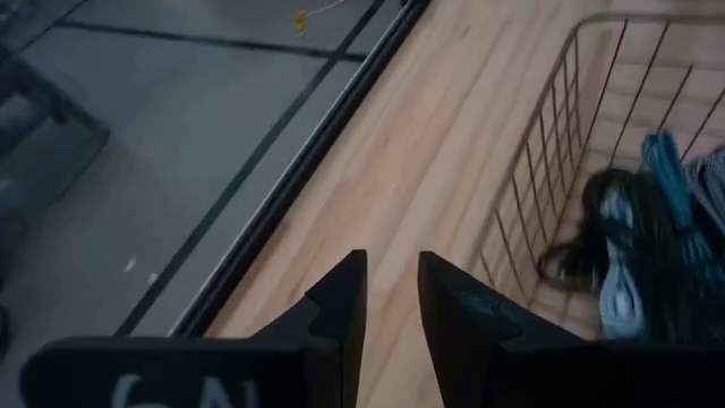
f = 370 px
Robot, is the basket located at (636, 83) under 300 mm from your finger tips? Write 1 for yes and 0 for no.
0

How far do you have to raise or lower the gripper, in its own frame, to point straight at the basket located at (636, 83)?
up 48 mm

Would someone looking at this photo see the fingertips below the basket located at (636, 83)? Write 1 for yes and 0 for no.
1

